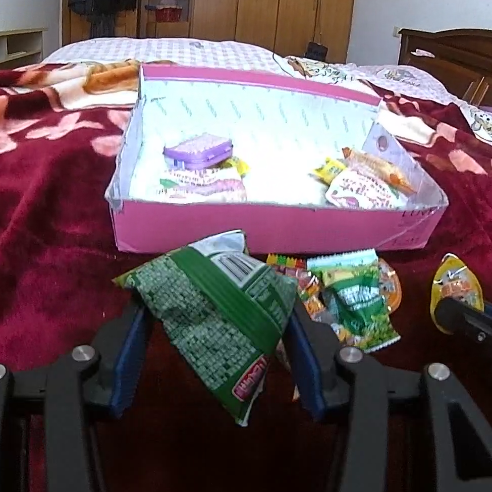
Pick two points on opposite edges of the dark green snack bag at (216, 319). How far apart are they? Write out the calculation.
Actual size ≈ 4.0 cm
Endpoints: (179, 352), (273, 271)
Apparent size = √((273 − 179)² + (352 − 271)²) = 124 px
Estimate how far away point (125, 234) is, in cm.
20.0
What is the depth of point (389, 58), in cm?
204.7
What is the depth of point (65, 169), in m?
0.25
